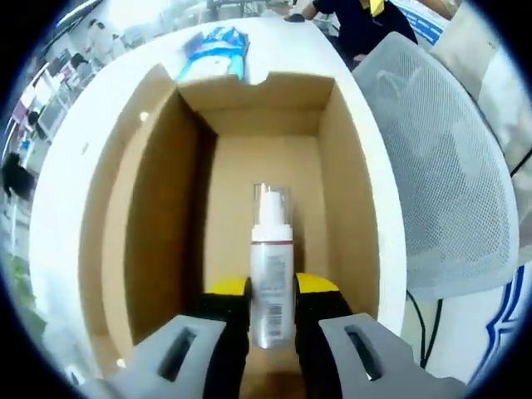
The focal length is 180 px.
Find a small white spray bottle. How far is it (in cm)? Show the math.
Location: (272, 244)
Opposite edges: (251, 266), (293, 266)
Size in the image = 293 − 251 = 42 px
Real size ≈ 2.7 cm
Distance = focal length × real size / size in the image = 180 × 2.7 / 42 = 11.6 cm
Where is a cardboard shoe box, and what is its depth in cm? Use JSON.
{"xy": [219, 136], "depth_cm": 20.6}
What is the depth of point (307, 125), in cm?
19.0
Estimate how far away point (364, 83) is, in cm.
27.1
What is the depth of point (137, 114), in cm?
11.0
